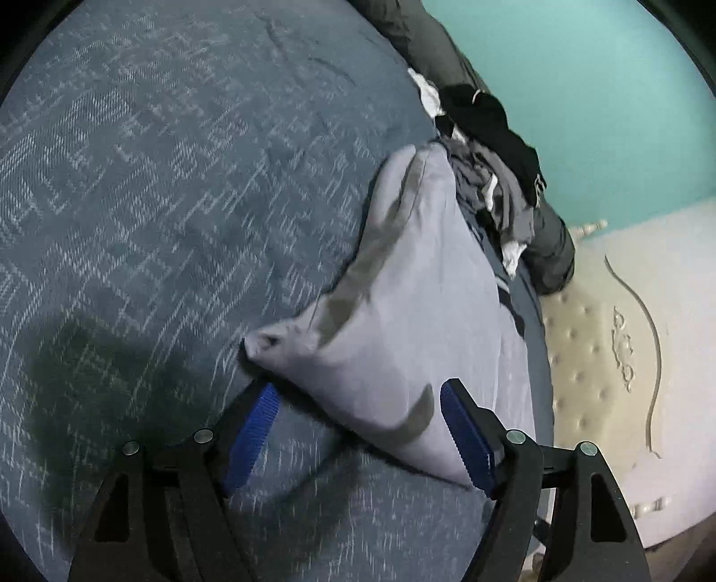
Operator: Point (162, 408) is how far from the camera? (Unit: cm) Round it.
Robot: 7 centimeters
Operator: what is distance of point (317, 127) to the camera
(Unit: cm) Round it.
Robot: 15 centimeters
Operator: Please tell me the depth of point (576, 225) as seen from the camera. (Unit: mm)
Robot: 1056 millimeters
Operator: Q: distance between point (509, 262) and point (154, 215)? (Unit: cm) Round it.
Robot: 75 centimeters
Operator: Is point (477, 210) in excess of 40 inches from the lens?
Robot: nope
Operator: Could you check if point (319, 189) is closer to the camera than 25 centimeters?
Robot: yep
